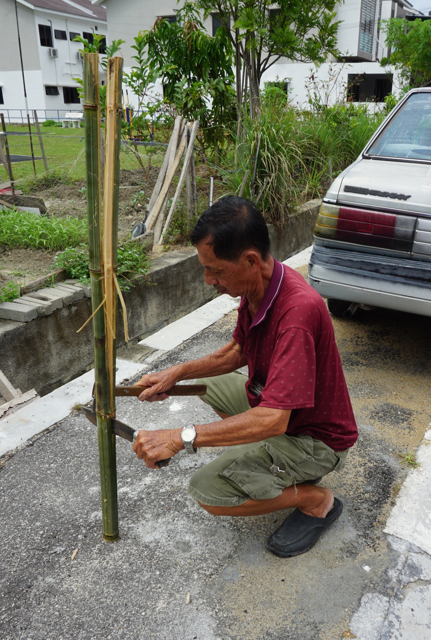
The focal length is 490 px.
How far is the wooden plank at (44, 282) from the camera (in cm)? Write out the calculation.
Edges: (19, 291), (66, 272)
True size ≈ 40.6 cm
Size in pixels = sqrt((66 - 19)^2 + (291 - 272)^2) = 51 px
Distance from the camera = focal length * true size / size in pixels = 490 * 40.6 / 51 = 390.1 cm
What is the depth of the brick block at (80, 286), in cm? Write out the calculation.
Edges: (65, 279), (91, 296)
True size ≈ 25.4 cm
Size in pixels = sqrt((91 - 65)^2 + (296 - 279)^2) = 31 px
Distance from the camera = focal length * true size / size in pixels = 490 * 25.4 / 31 = 401.5 cm
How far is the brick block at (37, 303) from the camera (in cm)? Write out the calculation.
Edges: (12, 301), (53, 309)
True size ≈ 31.4 cm
Size in pixels = sqrt((53 - 12)^2 + (309 - 301)^2) = 42 px
Distance from the camera = focal length * true size / size in pixels = 490 * 31.4 / 42 = 366.3 cm
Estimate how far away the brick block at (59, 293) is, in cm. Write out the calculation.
Edges: (42, 288), (71, 303)
True size ≈ 26.1 cm
Size in pixels = sqrt((71 - 42)^2 + (303 - 288)^2) = 33 px
Distance from the camera = focal length * true size / size in pixels = 490 * 26.1 / 33 = 387.5 cm
